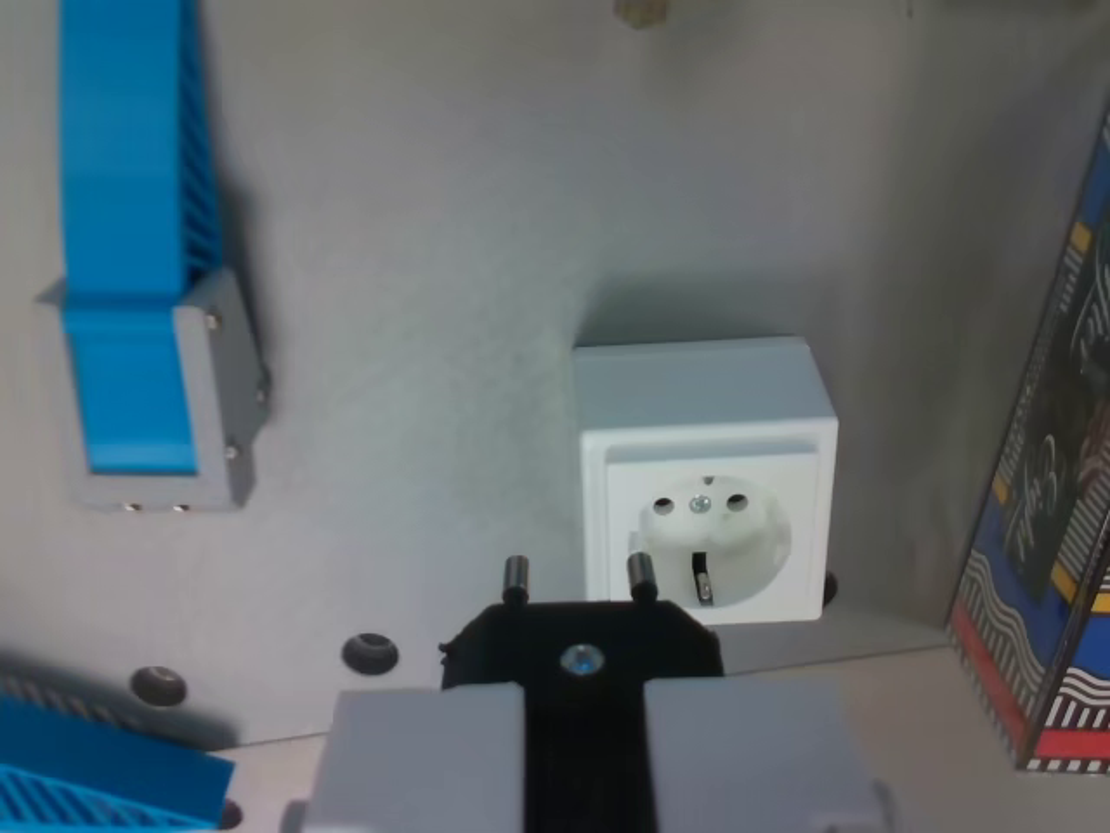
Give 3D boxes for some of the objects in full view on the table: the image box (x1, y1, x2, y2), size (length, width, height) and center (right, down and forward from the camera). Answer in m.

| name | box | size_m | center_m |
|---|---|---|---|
| white power socket | [574, 338, 838, 625] | [0.060, 0.060, 0.050] | [0.037, 0.015, 0.277] |
| gray bracket | [36, 269, 269, 512] | [0.056, 0.041, 0.041] | [-0.097, -0.011, 0.267] |

